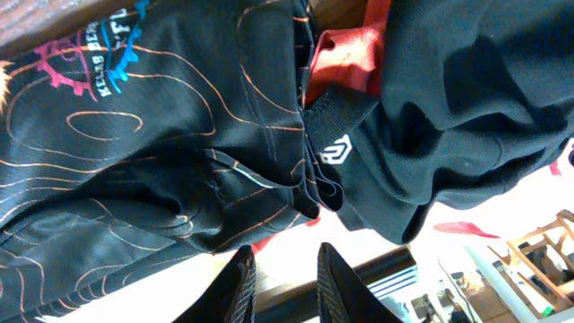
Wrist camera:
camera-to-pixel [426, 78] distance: 4.7 inches
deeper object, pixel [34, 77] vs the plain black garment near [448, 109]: the plain black garment near [448, 109]
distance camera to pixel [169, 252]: 7.6 inches
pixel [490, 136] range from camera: 5.6 inches
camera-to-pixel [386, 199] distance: 6.2 inches
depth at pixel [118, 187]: 5.5 inches
